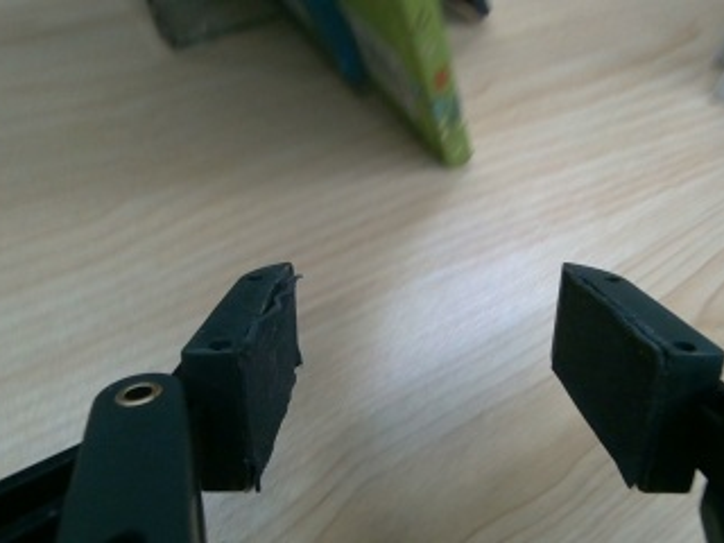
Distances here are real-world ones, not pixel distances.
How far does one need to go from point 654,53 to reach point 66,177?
26.3 cm

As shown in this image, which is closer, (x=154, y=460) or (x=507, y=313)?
(x=154, y=460)

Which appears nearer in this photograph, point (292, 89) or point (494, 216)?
point (494, 216)

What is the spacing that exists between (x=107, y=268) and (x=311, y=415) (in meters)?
0.081

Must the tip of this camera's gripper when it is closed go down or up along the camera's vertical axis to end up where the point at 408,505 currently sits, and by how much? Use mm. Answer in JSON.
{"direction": "down", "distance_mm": 46}

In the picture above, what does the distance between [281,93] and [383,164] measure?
0.205 feet

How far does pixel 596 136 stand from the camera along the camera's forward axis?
192 millimetres

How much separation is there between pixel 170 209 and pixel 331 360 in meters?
0.081

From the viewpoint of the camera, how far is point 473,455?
11.8cm

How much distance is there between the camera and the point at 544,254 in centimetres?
15.5

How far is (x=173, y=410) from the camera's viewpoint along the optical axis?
2.28 inches

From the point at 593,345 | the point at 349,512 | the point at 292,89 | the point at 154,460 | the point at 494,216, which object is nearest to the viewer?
the point at 154,460

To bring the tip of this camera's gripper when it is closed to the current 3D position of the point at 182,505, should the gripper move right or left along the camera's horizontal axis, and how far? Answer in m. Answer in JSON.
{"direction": "left", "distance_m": 0.030}

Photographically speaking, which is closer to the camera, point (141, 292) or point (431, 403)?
point (431, 403)

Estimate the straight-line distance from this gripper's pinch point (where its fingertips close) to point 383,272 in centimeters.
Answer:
4.0

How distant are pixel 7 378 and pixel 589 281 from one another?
0.144 metres

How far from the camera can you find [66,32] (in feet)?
0.800

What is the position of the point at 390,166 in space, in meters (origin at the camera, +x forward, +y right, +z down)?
(0.182, 0.011, -0.039)

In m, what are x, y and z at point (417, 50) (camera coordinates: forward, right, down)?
(0.133, 0.015, -0.060)

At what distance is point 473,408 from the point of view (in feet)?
0.410

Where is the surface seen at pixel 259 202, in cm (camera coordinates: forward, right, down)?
(17.1, -3.5, -2.4)

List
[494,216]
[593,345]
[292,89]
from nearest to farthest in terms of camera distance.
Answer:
[593,345], [494,216], [292,89]

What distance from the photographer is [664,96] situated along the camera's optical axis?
8.20 inches

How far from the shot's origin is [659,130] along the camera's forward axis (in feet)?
0.636

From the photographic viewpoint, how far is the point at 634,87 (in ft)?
0.697

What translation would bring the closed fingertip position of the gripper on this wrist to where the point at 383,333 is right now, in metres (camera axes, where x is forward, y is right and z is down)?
(0.026, -0.007, 0.010)
